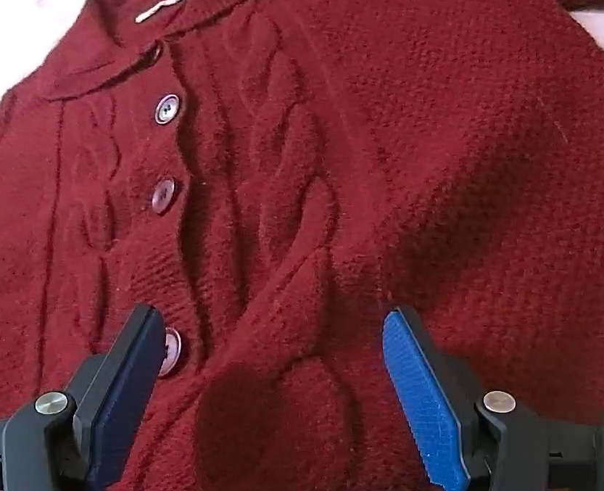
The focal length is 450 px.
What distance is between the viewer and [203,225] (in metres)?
0.218

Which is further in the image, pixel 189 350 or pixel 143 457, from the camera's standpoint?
pixel 189 350

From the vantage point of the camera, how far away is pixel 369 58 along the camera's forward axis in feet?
0.828

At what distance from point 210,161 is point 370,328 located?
134 millimetres

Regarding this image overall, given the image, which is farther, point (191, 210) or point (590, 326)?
point (191, 210)

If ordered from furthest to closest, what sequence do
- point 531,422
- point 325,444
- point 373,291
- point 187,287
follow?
1. point 187,287
2. point 373,291
3. point 325,444
4. point 531,422

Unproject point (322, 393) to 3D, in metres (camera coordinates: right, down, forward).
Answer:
(0.008, 0.053, 0.155)

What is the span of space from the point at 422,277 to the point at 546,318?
2.10 inches

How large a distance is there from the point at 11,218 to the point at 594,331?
36.6 cm

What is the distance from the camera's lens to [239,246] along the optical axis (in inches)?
8.19

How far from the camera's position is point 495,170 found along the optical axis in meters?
0.180

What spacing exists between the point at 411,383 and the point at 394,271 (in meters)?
0.076

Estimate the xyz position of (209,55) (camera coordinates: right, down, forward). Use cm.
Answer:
(-6.7, -13.9, 30.1)

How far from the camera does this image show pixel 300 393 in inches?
6.19

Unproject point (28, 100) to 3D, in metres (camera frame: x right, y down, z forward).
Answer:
(-0.270, -0.139, 0.363)

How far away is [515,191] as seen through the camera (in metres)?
0.177

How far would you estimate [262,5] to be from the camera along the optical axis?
31.4 centimetres

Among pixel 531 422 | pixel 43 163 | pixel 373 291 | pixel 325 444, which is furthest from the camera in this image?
pixel 43 163

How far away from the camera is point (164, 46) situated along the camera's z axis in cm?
31.6

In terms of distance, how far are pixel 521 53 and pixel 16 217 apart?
1.175 ft

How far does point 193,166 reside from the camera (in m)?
0.245

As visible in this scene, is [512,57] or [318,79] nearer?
[512,57]

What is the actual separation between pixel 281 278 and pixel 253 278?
0.054 ft
